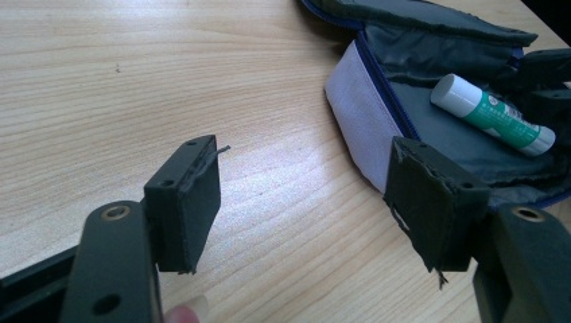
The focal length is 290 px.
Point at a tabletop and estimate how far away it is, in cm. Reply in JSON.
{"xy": [135, 81], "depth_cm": 15.9}
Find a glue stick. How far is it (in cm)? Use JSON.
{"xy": [494, 115], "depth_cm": 22.1}
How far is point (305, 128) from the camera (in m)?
0.18
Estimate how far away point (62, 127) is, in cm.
13.5
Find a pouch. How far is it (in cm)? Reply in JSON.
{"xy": [364, 115], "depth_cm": 17.1}
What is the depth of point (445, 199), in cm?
7.5
